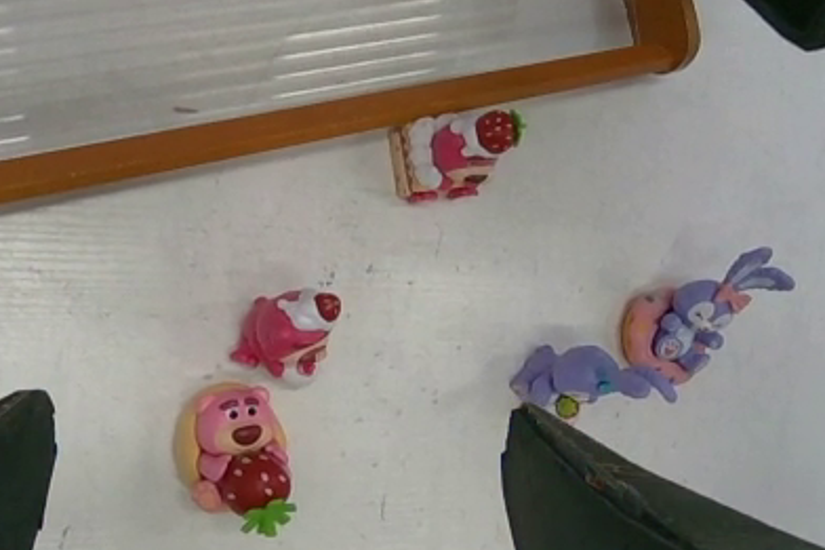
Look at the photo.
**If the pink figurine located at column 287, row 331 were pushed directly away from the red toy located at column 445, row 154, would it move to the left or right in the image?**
left

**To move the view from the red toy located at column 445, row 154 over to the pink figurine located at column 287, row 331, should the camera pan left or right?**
left

